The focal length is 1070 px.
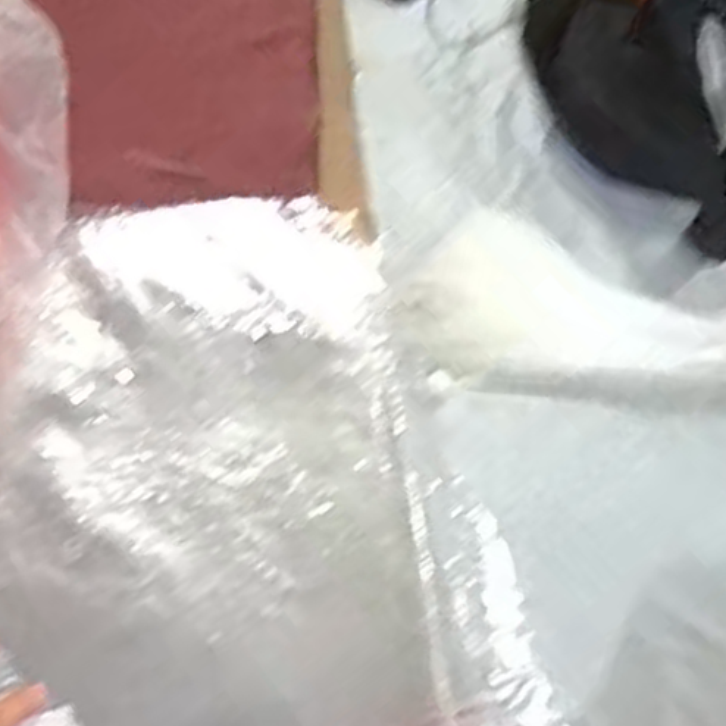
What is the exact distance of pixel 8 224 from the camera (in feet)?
1.815

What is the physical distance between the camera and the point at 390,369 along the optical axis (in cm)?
68.7

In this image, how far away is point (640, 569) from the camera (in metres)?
0.648

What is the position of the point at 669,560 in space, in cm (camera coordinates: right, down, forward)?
(17.7, 11.5, 65.6)

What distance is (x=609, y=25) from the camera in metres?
0.875

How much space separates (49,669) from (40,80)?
1.032 ft

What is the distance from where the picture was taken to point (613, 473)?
68.3cm

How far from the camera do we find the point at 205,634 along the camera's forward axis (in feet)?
1.866

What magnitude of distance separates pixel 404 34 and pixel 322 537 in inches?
18.92

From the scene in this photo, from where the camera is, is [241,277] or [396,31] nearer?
[241,277]

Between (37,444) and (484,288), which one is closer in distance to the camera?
(37,444)

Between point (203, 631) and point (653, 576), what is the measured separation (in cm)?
26.4

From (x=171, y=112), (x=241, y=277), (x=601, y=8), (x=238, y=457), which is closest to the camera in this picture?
(x=238, y=457)

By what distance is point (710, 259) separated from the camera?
798mm

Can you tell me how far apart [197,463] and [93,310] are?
12.0cm

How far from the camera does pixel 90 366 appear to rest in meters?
0.633

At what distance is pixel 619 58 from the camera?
2.845 feet

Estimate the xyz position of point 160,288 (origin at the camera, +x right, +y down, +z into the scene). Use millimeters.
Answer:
(-130, -48, 675)

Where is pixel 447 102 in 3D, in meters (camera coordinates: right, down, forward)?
(0.066, -0.208, 0.862)

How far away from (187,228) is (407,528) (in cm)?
25.4

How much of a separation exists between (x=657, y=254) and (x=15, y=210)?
46.4cm

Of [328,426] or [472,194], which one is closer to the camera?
[328,426]

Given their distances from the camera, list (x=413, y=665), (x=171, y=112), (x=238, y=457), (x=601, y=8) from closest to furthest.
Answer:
(x=413, y=665)
(x=238, y=457)
(x=171, y=112)
(x=601, y=8)
